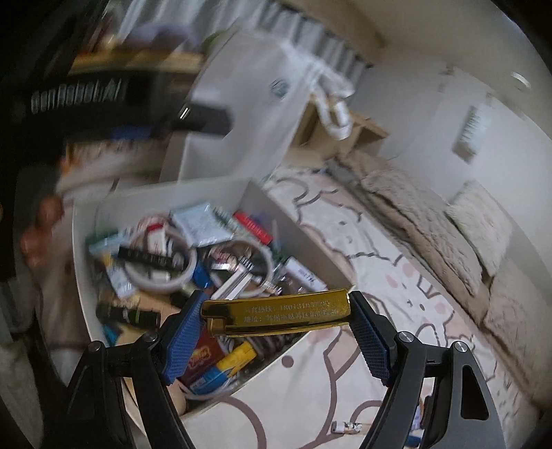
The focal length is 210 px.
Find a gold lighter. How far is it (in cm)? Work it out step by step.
Position in the image: (276, 313)
Edge pixels: (274, 296), (278, 335)
Size in pixels = √((278 − 274)² + (335 − 296)²) = 39 px
True size ≈ 2.0 cm
Depth = focal length × true size / size in pixels = 210 × 2.0 / 39 = 10.8 cm
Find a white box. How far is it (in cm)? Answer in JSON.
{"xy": [193, 193], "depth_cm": 31.0}
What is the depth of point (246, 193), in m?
0.392
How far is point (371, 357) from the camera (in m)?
0.074
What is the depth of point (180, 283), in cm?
21.0
